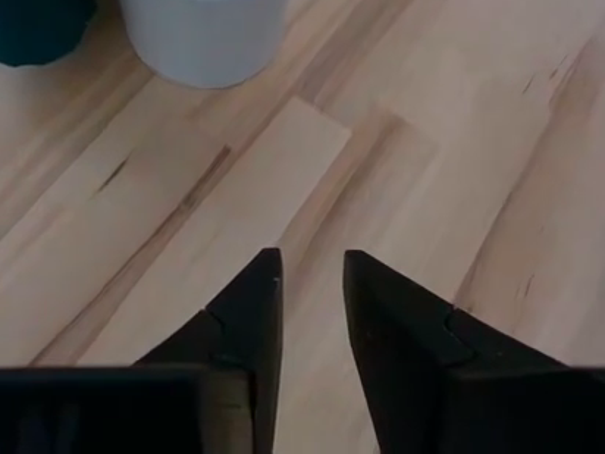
You're trying to reach the white pot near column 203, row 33. Move left or right?

left

From this vantage point, how far off is the white pot?

approx. 9.0 inches

need the TCP aimed at the white pot, camera frame up or down?

up

